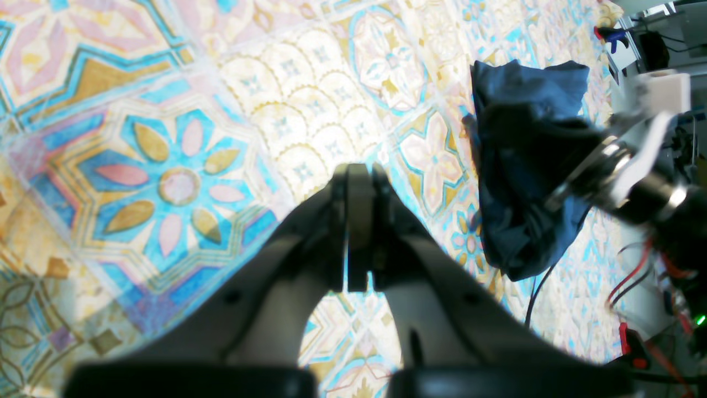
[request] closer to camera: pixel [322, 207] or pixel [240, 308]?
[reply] pixel [240, 308]
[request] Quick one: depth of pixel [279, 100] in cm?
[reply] 17.6
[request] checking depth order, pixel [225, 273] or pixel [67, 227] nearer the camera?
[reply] pixel [67, 227]
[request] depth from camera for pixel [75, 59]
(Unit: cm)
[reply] 12.1
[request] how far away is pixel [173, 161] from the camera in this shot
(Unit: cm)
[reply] 13.9
